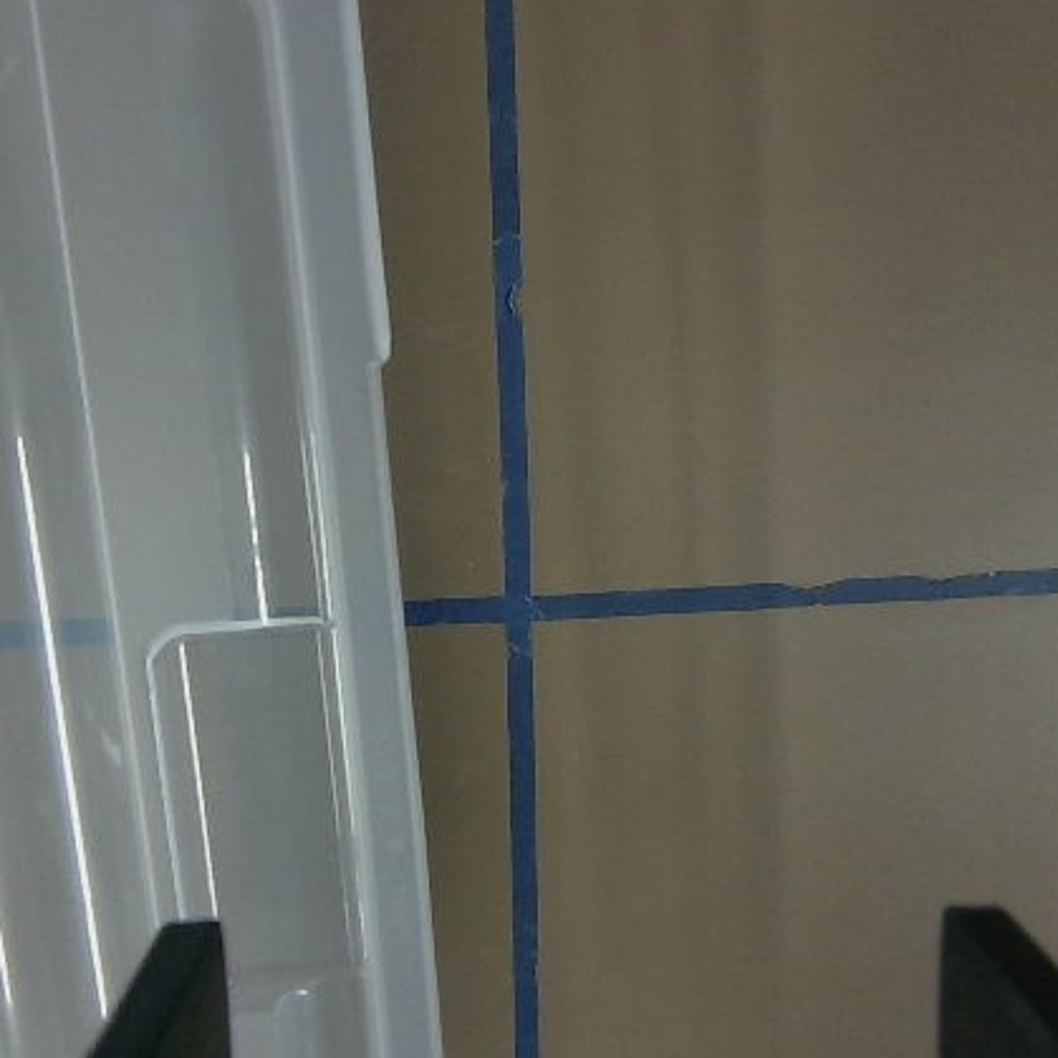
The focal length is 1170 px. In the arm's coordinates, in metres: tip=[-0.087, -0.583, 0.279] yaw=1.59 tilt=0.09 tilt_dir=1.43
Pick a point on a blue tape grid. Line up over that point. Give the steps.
Blue tape grid: pixel (723, 599)
Going straight down, the gripper lands at: (461, 595)
Offset right in the image ≈ 0.100 m
Offset up in the image ≈ -0.004 m
Image right, in the arm's axes = (cos(yaw), sin(yaw)) = (cos(1.59), sin(1.59)) = (-0.019, 1.000)
Image up, in the arm's axes = (-sin(yaw), cos(yaw)) = (-1.000, -0.019)
Move = offset right × image right + offset up × image up = 0.100 × (-0.019, 1.000) + (-0.004) × (-1.000, -0.019) = (0.002, 0.100) m
Target = tip + move = (-0.087, -0.583) + (0.002, 0.100) = (-0.085, -0.483) m
Length of the move = √(0.002² + 0.100²) = 0.100 m
Already lined up (within 0.02 m)? 0.100 ≥ 0.02, so no
